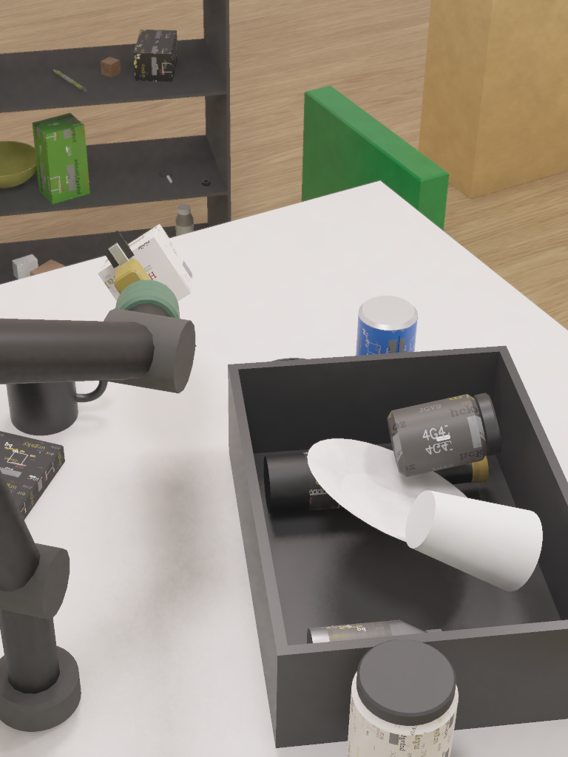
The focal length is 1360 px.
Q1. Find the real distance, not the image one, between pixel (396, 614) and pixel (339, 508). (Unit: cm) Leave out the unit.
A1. 16

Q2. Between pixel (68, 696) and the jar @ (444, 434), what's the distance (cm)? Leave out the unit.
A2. 43

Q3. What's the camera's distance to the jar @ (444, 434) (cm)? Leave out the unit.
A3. 133

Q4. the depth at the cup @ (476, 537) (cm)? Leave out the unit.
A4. 119

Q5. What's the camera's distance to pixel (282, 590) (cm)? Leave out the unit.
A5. 133

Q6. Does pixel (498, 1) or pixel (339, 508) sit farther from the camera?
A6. pixel (498, 1)

